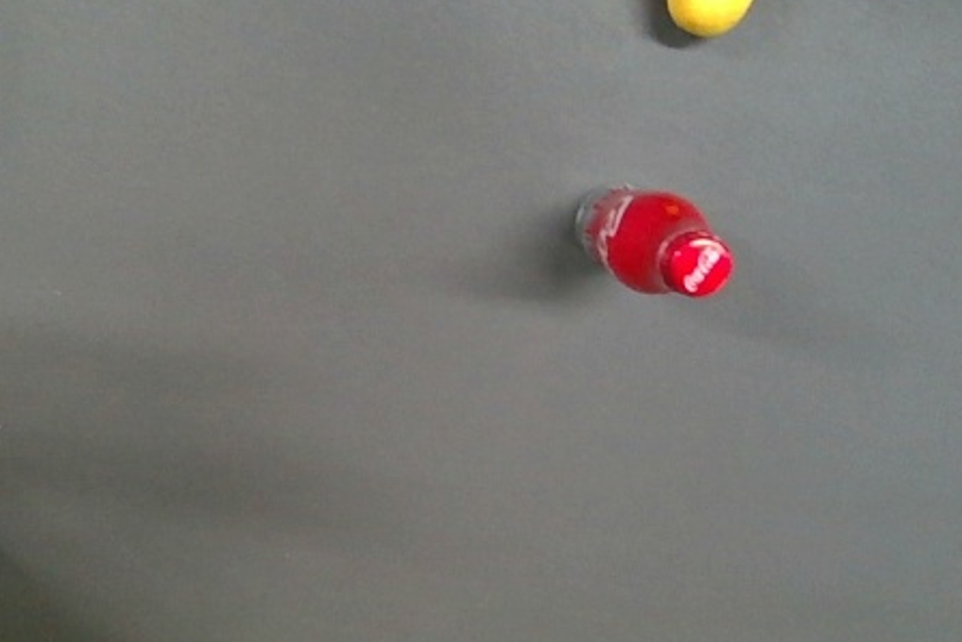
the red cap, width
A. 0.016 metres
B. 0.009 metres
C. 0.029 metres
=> C
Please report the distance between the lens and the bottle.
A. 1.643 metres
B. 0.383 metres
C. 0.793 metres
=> B
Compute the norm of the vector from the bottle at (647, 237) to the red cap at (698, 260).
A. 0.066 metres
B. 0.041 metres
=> B
